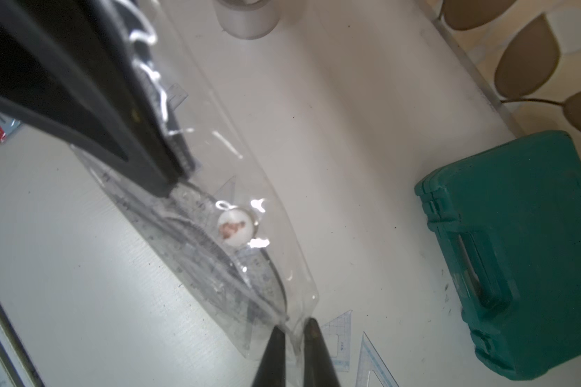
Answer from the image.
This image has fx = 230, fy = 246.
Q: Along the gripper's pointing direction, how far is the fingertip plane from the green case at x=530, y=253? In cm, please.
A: 16.2cm
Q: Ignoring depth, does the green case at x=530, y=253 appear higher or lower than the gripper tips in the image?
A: higher
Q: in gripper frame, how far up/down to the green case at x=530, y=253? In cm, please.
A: 8.3cm down
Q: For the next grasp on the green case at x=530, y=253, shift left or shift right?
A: right
